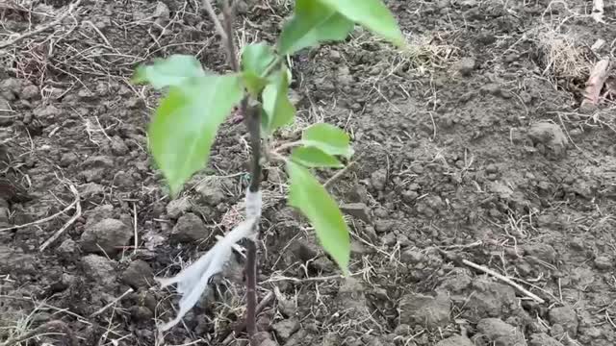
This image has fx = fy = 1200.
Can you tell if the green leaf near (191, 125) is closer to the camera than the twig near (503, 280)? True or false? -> True
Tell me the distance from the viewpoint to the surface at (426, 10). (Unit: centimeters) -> ~131.7 centimeters
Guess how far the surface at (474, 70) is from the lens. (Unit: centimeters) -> ~124.5 centimeters
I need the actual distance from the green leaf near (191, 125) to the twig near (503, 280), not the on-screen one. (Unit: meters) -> ~0.452 meters
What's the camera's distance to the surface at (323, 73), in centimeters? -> ~122.5 centimeters
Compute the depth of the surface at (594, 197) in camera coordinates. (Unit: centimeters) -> ~114.8 centimeters
